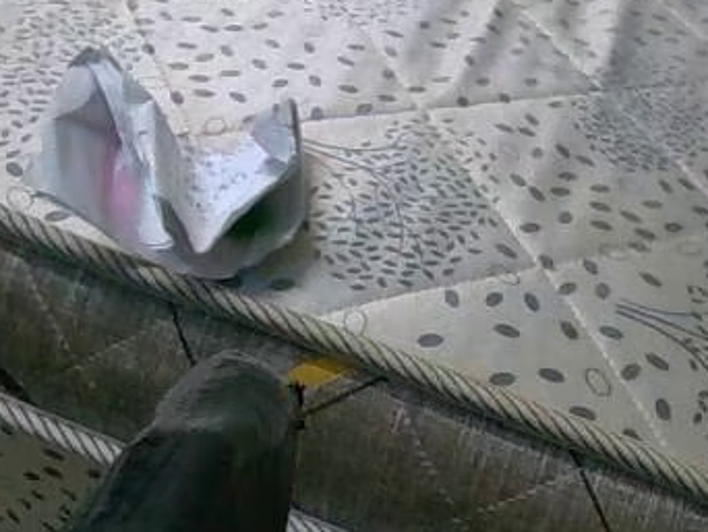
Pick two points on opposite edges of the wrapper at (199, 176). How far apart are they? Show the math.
Physical size: about 8.3 cm
Edge pixels: (40, 133), (307, 206)
Size in the image = sqrt((307 - 40)^2 + (206 - 133)^2) = 277 px
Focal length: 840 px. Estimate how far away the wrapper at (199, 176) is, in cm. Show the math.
Depth = focal length * physical size / size in the image = 840 * 8.3 / 277 = 25.2 cm
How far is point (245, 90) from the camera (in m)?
0.346
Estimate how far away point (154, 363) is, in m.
0.277
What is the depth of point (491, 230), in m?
0.318
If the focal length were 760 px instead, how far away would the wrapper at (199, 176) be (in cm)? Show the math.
Depth = focal length * physical size / size in the image = 760 * 8.3 / 277 = 22.8 cm
